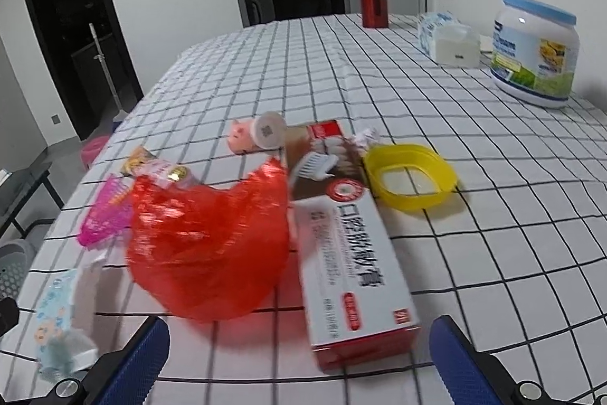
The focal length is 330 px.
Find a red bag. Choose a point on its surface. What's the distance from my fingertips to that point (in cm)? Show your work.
Where the fingertips would meet: at (302, 326), depth ~ 12.9 cm
Red bag: at (213, 236), depth ~ 16.5 cm
Forward = object depth - fingertip depth = 16.5 - 12.9 = 3.6 cm
Right of the fingertips ~ -4.6 cm
Down from the fingertips ~ -3.7 cm
Distance = sqrt(forward**2 + right**2 + down**2) = sqrt(3.6**2 + (-4.6)**2 + (-3.7)**2) = 6.9 cm
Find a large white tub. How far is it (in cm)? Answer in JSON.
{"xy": [535, 51], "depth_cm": 29.7}
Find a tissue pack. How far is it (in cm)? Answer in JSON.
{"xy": [448, 35], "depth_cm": 43.3}
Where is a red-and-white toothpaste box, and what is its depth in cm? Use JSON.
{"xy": [350, 262], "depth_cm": 17.2}
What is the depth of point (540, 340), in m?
0.153
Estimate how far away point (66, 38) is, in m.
1.924
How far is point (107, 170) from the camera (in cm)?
35.9
